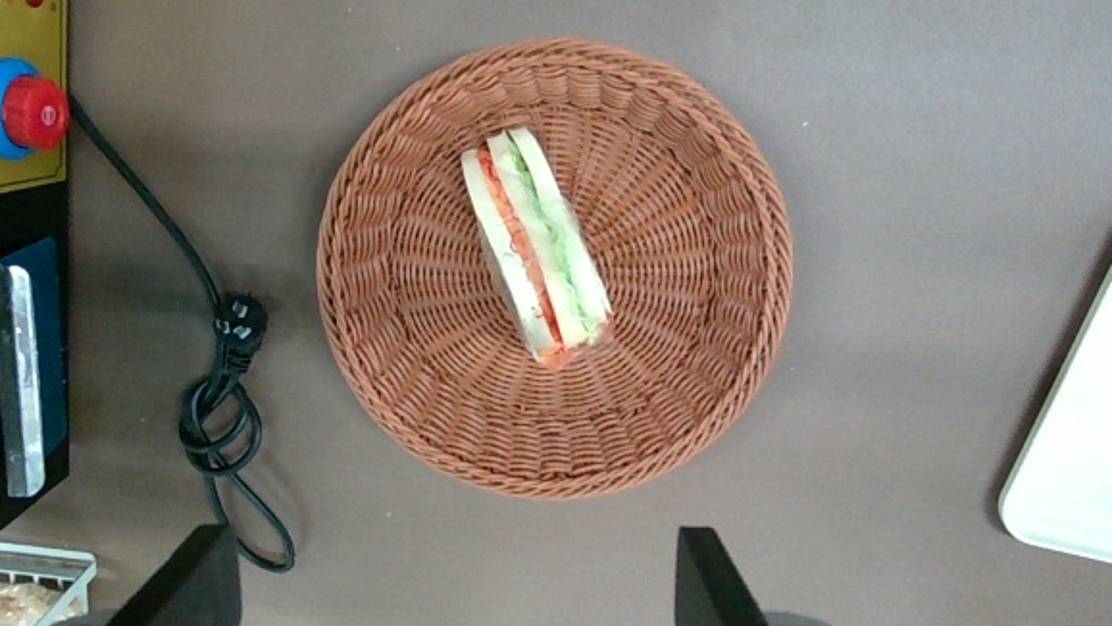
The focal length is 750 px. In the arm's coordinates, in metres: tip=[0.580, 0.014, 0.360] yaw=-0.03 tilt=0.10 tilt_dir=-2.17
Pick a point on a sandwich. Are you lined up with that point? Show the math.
Sandwich: pixel (537, 243)
Spot straight below the gripper: (519, 278)
Offset right in the image ~ 0.010 m
Offset up in the image ~ 0.016 m
Image right, in the arm's axes = (cos(yaw), sin(yaw)) = (cos(-0.03), sin(-0.03)) = (1.000, -0.030)
Image up, in the arm's axes = (-sin(yaw), cos(yaw)) = (0.030, 1.000)
Move = offset right * image right + offset up * image up = 0.010 * (1.000, -0.030) + 0.016 * (0.030, 1.000) = (0.010, 0.016) m
Goal = tip + move = (0.580, 0.014) + (0.010, 0.016) = (0.590, 0.030) m
Distance to move = sqrt(0.010**2 + 0.016**2) = 0.019 m
Lined up (within 0.02 m)? 0.019 < 0.02, so yes
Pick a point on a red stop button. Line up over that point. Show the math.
Red stop button: pixel (31, 116)
Spot straight below the gripper: (519, 278)
Offset right in the image ~ -0.283 m
Offset up in the image ~ 0.090 m
Image right, in the arm's axes = (cos(yaw), sin(yaw)) = (cos(-0.03), sin(-0.03)) = (1.000, -0.030)
Image up, in the arm's axes = (-sin(yaw), cos(yaw)) = (0.030, 1.000)
Move = offset right * image right + offset up * image up = -0.283 * (1.000, -0.030) + 0.090 * (0.030, 1.000) = (-0.280, 0.098) m
Goal = tip + move = (0.580, 0.014) + (-0.280, 0.098) = (0.300, 0.112) m
Distance to move = sqrt((-0.280)**2 + 0.098**2) = 0.297 m
Lined up already (within 0.02 m)? 0.297 >= 0.02, so no
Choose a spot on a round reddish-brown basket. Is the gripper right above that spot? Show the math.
Round reddish-brown basket: pixel (381, 328)
Spot straight below the gripper: (519, 278)
Offset right in the image ~ -0.098 m
Offset up in the image ~ -0.054 m
Image right, in the arm's axes = (cos(yaw), sin(yaw)) = (cos(-0.03), sin(-0.03)) = (1.000, -0.030)
Image up, in the arm's axes = (-sin(yaw), cos(yaw)) = (0.030, 1.000)
Move = offset right * image right + offset up * image up = -0.098 * (1.000, -0.030) + (-0.054) * (0.030, 1.000) = (-0.100, -0.051) m
Goal = tip + move = (0.580, 0.014) + (-0.100, -0.051) = (0.480, -0.037) m
Distance to move = sqrt((-0.100)**2 + (-0.051)**2) = 0.112 m
Lined up (within 0.02 m)? 0.112 >= 0.02, so no
